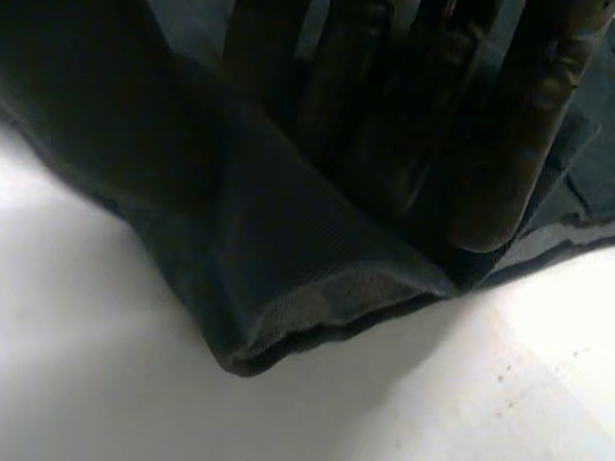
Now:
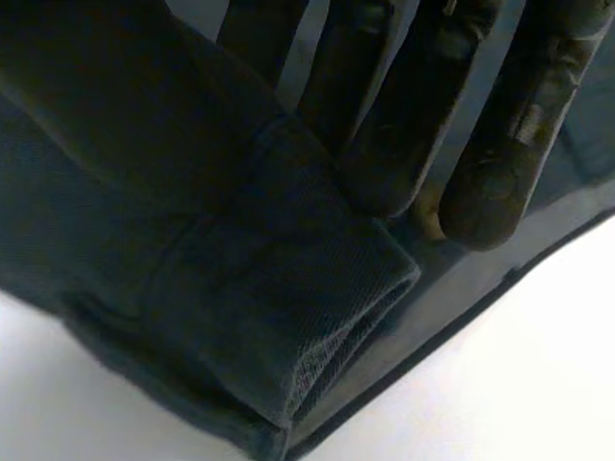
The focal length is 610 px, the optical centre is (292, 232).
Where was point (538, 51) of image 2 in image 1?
on the gripper
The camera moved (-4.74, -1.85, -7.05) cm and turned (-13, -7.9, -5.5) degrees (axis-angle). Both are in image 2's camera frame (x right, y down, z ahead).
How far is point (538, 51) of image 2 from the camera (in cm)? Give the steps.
Same point in image 1: it moves with the camera, so can't triangulate
Depth by eye ≈ 11.4 cm
